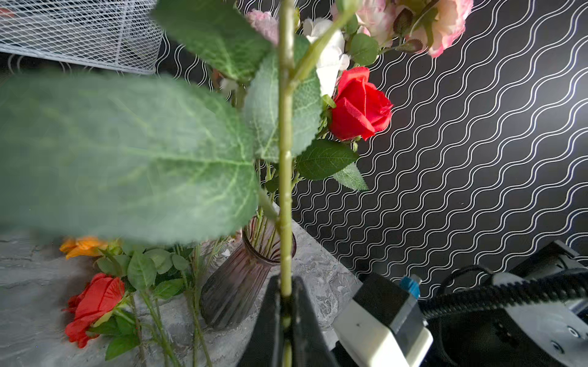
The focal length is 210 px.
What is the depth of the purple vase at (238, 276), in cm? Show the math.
Actual span ≈ 8.1 cm
Endpoints: (221, 264), (259, 291)
Apparent span = sqrt((259 - 221)^2 + (291 - 264)^2) = 47 px
Distance = focal length * actual span / apparent span = 210 * 8.1 / 47 = 36.2 cm
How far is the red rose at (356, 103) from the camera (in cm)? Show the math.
Actual span ≈ 5.1 cm
Endpoints: (334, 100), (390, 109)
Apparent span = sqrt((390 - 334)^2 + (109 - 100)^2) = 57 px
Distance = focal length * actual span / apparent span = 210 * 5.1 / 57 = 18.8 cm
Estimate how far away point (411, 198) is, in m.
0.60
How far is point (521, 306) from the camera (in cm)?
14.0
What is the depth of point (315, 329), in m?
0.07
